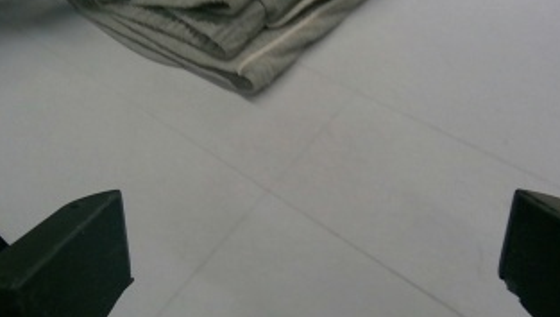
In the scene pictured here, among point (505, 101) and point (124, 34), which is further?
point (124, 34)

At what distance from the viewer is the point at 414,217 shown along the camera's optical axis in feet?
0.67

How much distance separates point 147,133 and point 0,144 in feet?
0.32

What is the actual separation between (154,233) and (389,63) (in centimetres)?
18.8

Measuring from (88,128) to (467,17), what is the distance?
0.921ft

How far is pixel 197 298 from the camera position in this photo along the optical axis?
184 mm

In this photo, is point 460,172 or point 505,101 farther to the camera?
point 505,101

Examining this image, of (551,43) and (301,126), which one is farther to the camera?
(551,43)

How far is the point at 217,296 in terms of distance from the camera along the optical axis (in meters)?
0.18

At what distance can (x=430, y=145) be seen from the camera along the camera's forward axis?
0.23m

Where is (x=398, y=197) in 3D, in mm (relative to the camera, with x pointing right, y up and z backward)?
(64, -22, -211)

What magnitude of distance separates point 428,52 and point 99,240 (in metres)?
0.26

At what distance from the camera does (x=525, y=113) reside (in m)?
0.24

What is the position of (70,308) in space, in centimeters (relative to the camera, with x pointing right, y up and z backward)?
(-3.8, -2.7, -6.8)

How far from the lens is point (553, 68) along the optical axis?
0.854 feet

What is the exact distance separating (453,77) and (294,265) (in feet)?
0.55

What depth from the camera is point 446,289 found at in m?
0.18

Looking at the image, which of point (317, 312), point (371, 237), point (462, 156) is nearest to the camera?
point (317, 312)

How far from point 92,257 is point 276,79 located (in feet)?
0.68

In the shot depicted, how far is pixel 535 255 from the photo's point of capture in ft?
0.28

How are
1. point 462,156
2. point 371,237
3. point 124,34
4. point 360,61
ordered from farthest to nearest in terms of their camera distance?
point 124,34
point 360,61
point 462,156
point 371,237

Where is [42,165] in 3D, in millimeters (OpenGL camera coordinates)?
(-146, -5, -236)

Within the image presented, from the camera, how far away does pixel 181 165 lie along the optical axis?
230 mm
